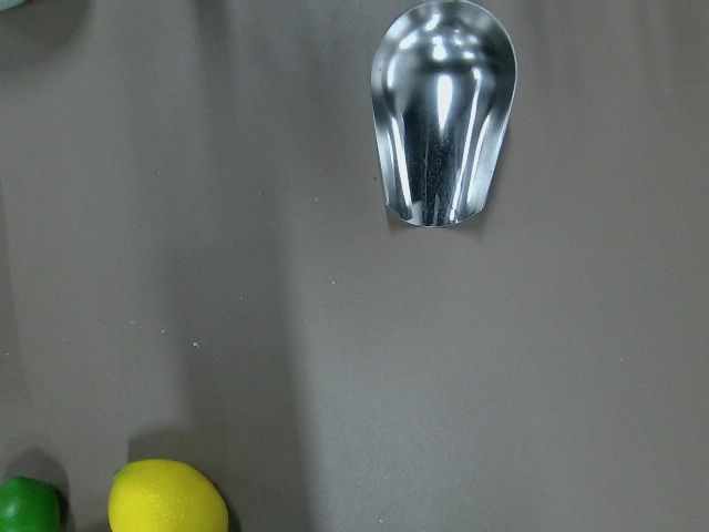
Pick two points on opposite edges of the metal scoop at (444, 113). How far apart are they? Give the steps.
Physical size ~ 9.2 cm
Opposite edges: (374, 113), (509, 113)
Apparent size = 509 - 374 = 135 px
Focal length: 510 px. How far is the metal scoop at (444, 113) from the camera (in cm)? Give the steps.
Distance = focal length * physical size / apparent size = 510 * 9.2 / 135 = 34.8 cm
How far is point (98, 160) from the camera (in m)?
0.388
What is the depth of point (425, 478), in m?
0.383
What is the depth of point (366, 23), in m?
0.376
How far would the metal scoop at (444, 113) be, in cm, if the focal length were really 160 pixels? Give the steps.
Distance = focal length * physical size / apparent size = 160 * 9.2 / 135 = 10.9 cm
